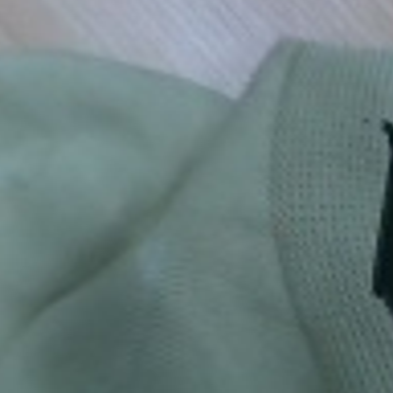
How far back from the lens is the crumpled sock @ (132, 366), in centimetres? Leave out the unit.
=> 13.4
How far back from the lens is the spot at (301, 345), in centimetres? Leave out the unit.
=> 13.4
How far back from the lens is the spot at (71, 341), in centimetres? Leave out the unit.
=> 13.5
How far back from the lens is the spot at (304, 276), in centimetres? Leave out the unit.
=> 13.5
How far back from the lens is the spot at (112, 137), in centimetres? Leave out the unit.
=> 14.7
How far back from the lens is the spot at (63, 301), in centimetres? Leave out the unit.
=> 13.9
